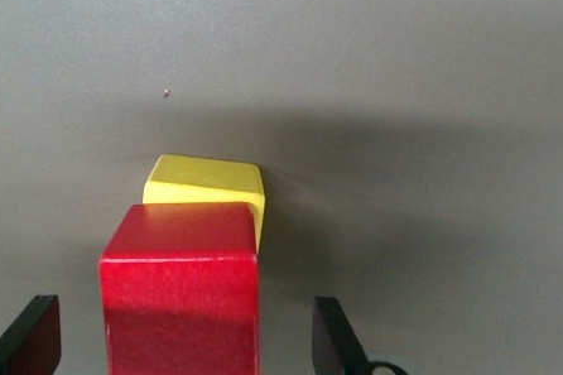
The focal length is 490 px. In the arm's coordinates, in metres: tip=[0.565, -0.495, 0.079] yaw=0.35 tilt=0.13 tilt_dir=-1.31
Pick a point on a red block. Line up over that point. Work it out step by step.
Red block: pixel (181, 299)
Spot straight below the gripper: (186, 312)
Offset right in the image ~ 0.000 m
Offset up in the image ~ 0.012 m
Image right, in the arm's axes = (cos(yaw), sin(yaw)) = (cos(0.35), sin(0.35)) = (0.939, 0.343)
Image up, in the arm's axes = (-sin(yaw), cos(yaw)) = (-0.343, 0.939)
Move = offset right * image right + offset up * image up = 0.000 * (0.939, 0.343) + 0.012 * (-0.343, 0.939) = (-0.004, 0.011) m
Target = tip + move = (0.565, -0.495) + (-0.004, 0.011) = (0.561, -0.484) m
Distance to move = sqrt((-0.004)**2 + 0.011**2) = 0.012 m
Lined up to begin with (within 0.02 m)? 0.012 < 0.02, so yes
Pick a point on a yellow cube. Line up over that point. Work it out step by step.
Yellow cube: pixel (207, 186)
Spot straight below the gripper: (186, 312)
Offset right in the image ~ 0.006 m
Offset up in the image ~ 0.029 m
Image right, in the arm's axes = (cos(yaw), sin(yaw)) = (cos(0.35), sin(0.35)) = (0.939, 0.343)
Image up, in the arm's axes = (-sin(yaw), cos(yaw)) = (-0.343, 0.939)
Move = offset right * image right + offset up * image up = 0.006 * (0.939, 0.343) + 0.029 * (-0.343, 0.939) = (-0.004, 0.029) m
Target = tip + move = (0.565, -0.495) + (-0.004, 0.029) = (0.561, -0.466) m
Distance to move = sqrt((-0.004)**2 + 0.029**2) = 0.029 m
Lined up to begin with (within 0.02 m)? 0.029 >= 0.02, so no
